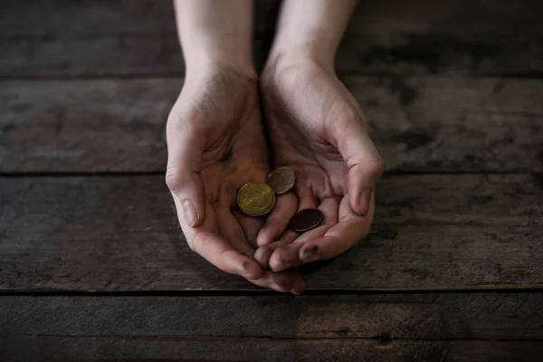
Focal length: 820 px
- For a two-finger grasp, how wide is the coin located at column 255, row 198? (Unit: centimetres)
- 2.4 centimetres
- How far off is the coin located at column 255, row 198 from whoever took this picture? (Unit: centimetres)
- 53.1 centimetres
